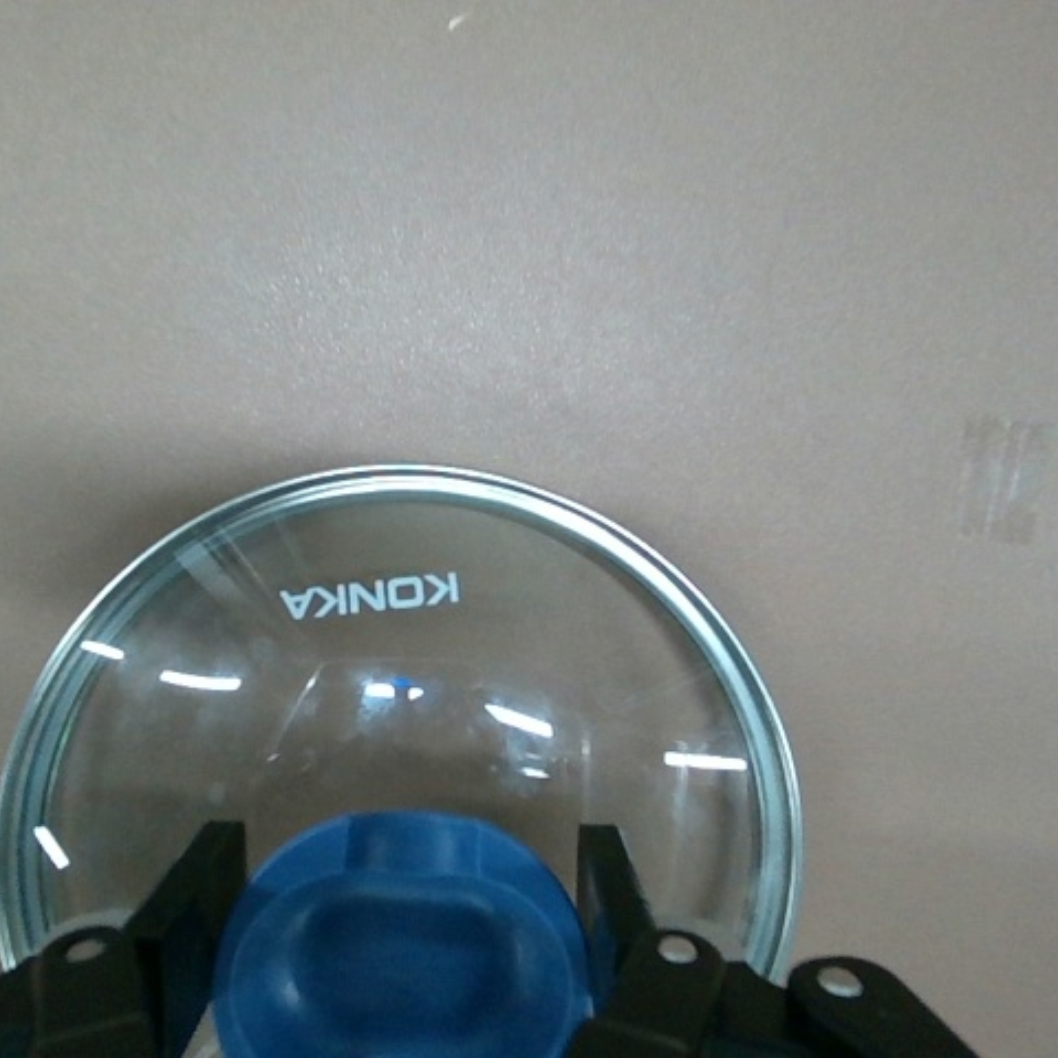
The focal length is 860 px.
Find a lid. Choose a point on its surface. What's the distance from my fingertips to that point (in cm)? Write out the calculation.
Where the fingertips would meet: pixel (409, 861), depth ≈ 16.4 cm
Lid: pixel (371, 638), depth ≈ 18.3 cm
Forward = object depth − fingertip depth = 18.3 − 16.4 = 1.9 cm
Right of the fingertips ≈ -0.9 cm
Down from the fingertips ≈ -4.1 cm
Distance = √(forward² + right² + down²) = √(1.9² + (-0.9)² + (-4.1)²) = 4.6 cm
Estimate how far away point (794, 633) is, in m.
0.20
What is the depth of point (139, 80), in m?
0.17
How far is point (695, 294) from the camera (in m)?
0.19
